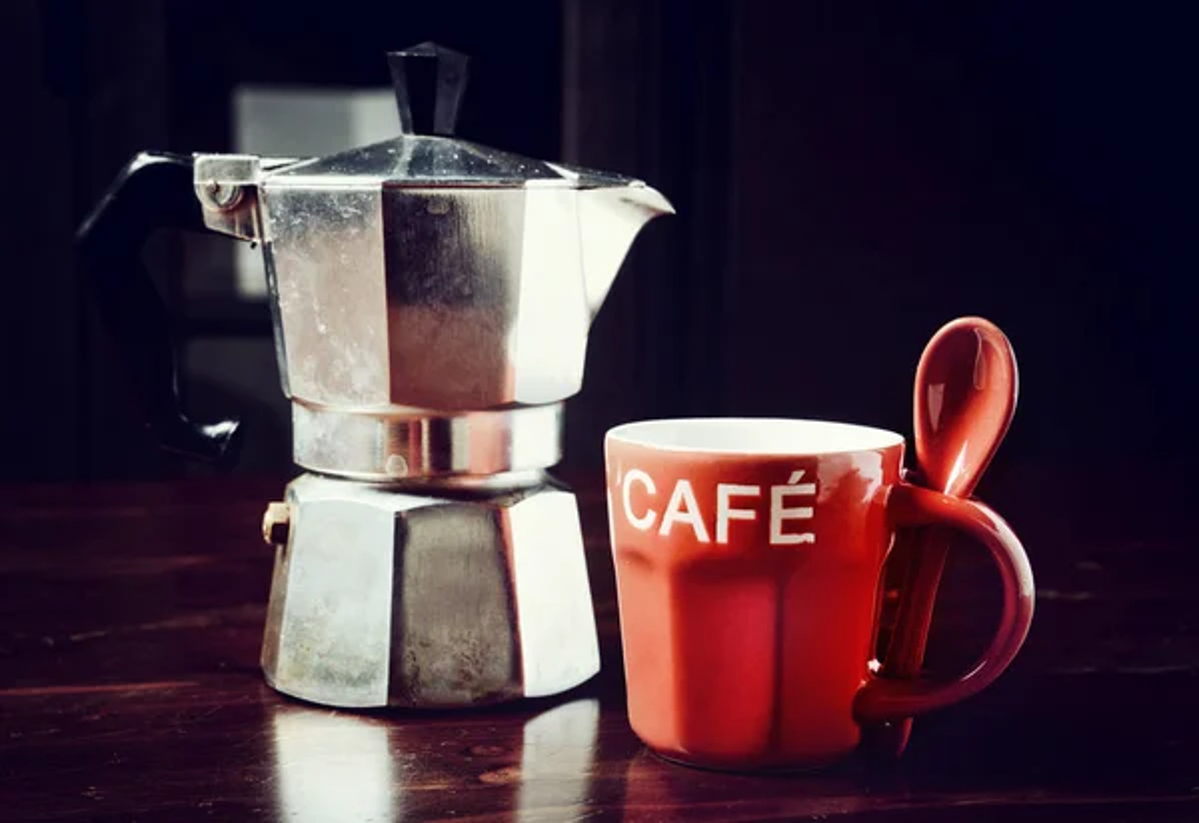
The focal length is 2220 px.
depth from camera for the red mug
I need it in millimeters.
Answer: 509
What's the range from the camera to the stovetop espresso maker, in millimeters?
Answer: 575
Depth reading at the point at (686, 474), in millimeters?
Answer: 507
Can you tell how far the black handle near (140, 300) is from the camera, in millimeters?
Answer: 613
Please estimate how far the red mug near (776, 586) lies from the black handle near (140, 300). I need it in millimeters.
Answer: 209
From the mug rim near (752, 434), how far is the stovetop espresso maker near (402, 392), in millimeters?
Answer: 91
